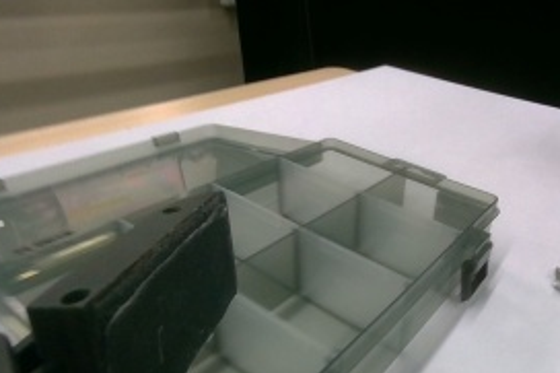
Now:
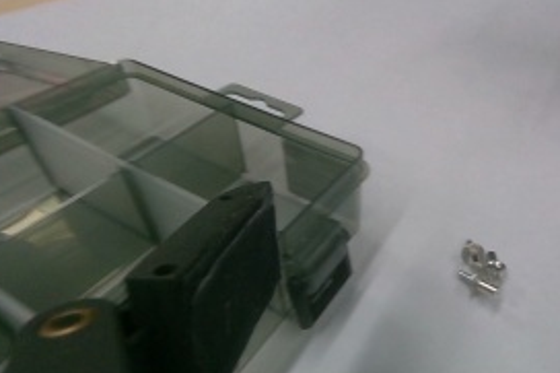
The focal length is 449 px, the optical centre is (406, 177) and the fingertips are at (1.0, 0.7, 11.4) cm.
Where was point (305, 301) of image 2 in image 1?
[470, 278]
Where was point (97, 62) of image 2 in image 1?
[303, 140]
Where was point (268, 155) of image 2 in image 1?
[420, 203]
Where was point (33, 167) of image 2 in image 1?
[274, 196]
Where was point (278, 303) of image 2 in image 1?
[446, 286]
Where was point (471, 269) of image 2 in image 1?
out of view
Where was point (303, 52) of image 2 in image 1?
[416, 147]
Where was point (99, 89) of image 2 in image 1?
[310, 157]
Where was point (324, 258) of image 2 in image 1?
[482, 254]
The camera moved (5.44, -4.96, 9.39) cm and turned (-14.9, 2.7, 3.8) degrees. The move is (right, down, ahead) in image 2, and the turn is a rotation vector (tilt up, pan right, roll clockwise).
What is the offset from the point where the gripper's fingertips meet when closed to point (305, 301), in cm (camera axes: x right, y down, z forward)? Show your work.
In image 1: (470, 278)
Lens distortion: small
With the camera's turn undone = (470, 278) rotated by (14.9, -2.7, -3.8) degrees = (450, 156)
Disparity in x = 450 - 305 = 145 px
Pixels from centre = 450 - 406 = 44 px
Depth = (focal length * move right - pixels from centre * move ahead) / disparity = (449 * 5.44 - 44 * 9.39) / 145 = (2442.56 - 413.16) / 145 = 2029.4 / 145 = 14.0 cm
Right of the camera = (x - centre x) * depth / focal length = (305 - 406) * 14.0 / 449 = -3.1 cm
Down from the camera = (y - centre y) * depth / focal length = (301 - 177) * 14.0 / 449 = 3.9 cm
From the fingertips = (right, down, depth) - fingertips = (-3.1, 3.9, 14.0) - (1.0, 0.7, 11.4) = (-4.1, 3.2, 2.6) cm
Between the fingers? no
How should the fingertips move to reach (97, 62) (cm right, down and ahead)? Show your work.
In image 1: (303, 140)
Lens distortion: small
With the camera's turn undone = (303, 140) rotated by (14.9, -2.7, -3.8) degrees = (267, 24)
Disparity in x = 267 - 97 = 170 px
Pixels from centre = 267 - 406 = -139 px
Depth = (focal length * move right - pixels from centre * move ahead) / disparity = (449 * 5.44 - (-139) * 9.39) / 170 = (2442.56 - (-1305.21)) / 170 = 3747.77 / 170 = 22.0 cm
Right of the camera ≈ -15.3 cm
Down from the camera ≈ -5.7 cm
From the fingertips = (right, down, depth) - fingertips = (-15.3, -5.7, 22.0) - (1.0, 0.7, 11.4) = (-16.3, -6.4, 10.6) cm
Between the fingers? no
